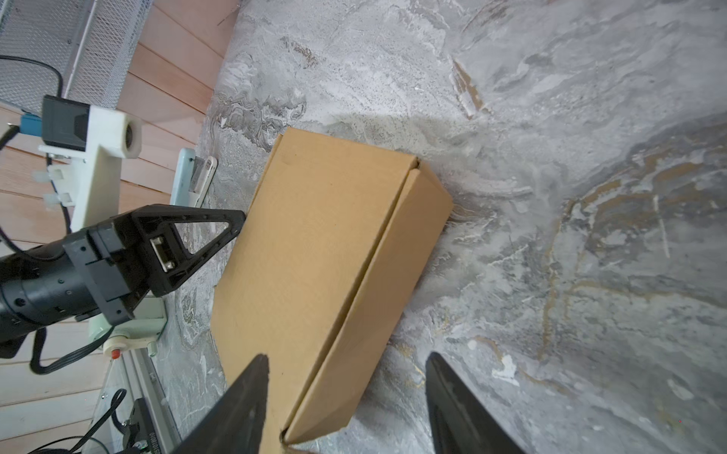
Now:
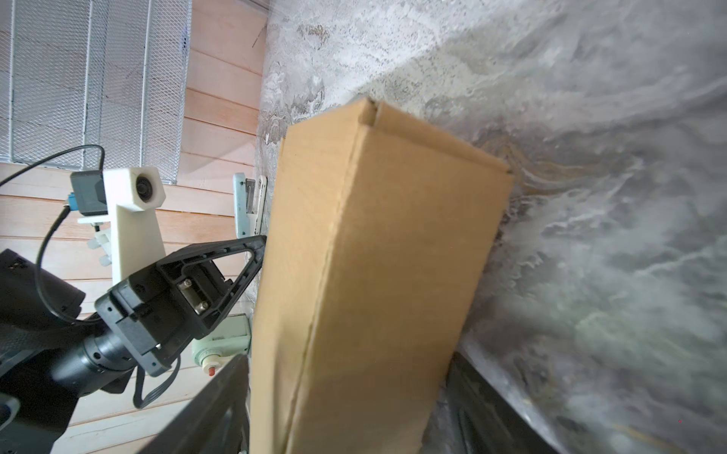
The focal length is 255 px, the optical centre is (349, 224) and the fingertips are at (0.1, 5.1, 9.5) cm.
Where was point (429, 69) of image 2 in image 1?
[401, 128]
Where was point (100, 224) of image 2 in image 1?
[58, 158]
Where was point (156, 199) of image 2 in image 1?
[134, 150]
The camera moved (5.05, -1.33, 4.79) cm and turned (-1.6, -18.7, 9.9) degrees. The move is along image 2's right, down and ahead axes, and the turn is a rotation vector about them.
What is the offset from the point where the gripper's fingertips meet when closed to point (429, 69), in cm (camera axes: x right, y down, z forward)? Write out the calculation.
Same point in image 1: (401, 128)
Lens distortion: small
Without the rotation = (401, 128) rotated by (1.6, 18.7, -9.9) degrees = (477, 91)
Parallax in x = 477 - 429 = 48 px
Pixels from centre = 477 - 349 = 128 px
Depth = (focal length * move right - pixels from centre * move ahead) / parallax = (255 * 5.05 - 128 * 4.79) / 48 = (1287.75 - 613.12) / 48 = 674.63 / 48 = 14.1 cm
Right of the camera ~ 4.5 cm
Down from the camera ~ -8.0 cm
Offset = (right, down, depth) - fingertips = (4.5, -8.0, 14.1) - (0.1, 5.1, 9.5) = (4.4, -13.1, 4.6) cm
If I closed now, would that point be between the fingertips? no
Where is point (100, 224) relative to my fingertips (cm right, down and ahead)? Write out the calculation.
Same point in image 1: (58, 158)
Lens distortion: small
Without the rotation = (58, 158) rotated by (1.6, 18.7, -9.9) degrees = (195, 200)
Parallax in x = 195 - 100 = 95 px
Pixels from centre = 195 - 349 = -154 px
Depth = (focal length * move right - pixels from centre * move ahead) / parallax = (255 * 5.05 - (-154) * 4.79) / 95 = (1287.75 - (-737.66)) / 95 = 2025.41 / 95 = 21.3 cm
Right of the camera = (x - centre x) * depth / focal length = (100 - 349) * 21.3 / 255 = -20.8 cm
Down from the camera = (y - centre y) * depth / focal length = (224 - 224) * 21.3 / 255 = 0.0 cm
Offset = (right, down, depth) - fingertips = (-20.8, 0.0, 21.3) - (0.1, 5.1, 9.5) = (-20.9, -5.1, 11.8) cm
If I closed now, would that point be between the fingertips? no
